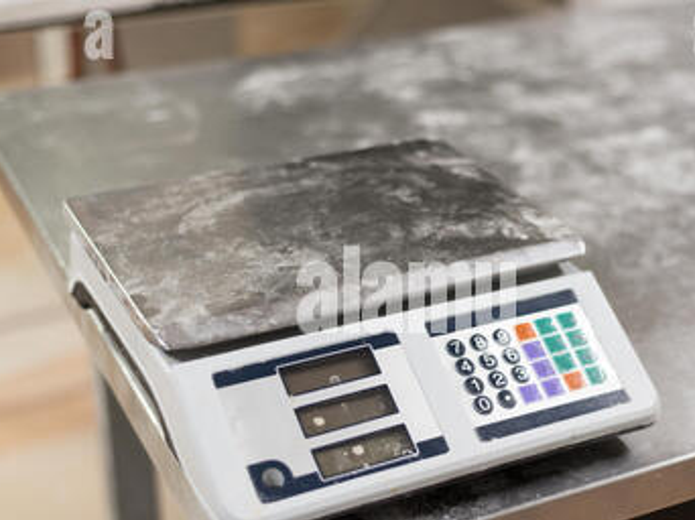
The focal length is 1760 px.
approx. length of the scale keypad at (529, 362): 9.6 cm
longest extent of the digital scale at (342, 364): 36.9 cm
the scale keypad at (529, 362) / the white plastic scale housing at (415, 374) distance: 7.6 cm
